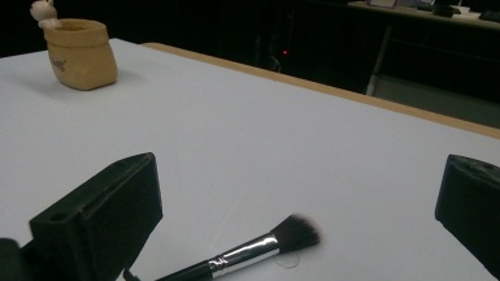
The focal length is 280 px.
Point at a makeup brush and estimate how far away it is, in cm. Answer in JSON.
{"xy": [292, 236], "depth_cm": 18.8}
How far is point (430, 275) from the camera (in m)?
0.188
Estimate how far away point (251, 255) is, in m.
0.177
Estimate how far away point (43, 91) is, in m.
0.374
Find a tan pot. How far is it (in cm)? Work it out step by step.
Position in the image: (83, 61)
Opposite edges: (71, 19), (90, 88)
Apparent span = √((90 - 71)² + (88 - 19)²) = 72 px
Real span ≈ 9.7 cm
Distance from the camera = focal length · real span / apparent span = 280 · 9.7 / 72 = 37.7 cm
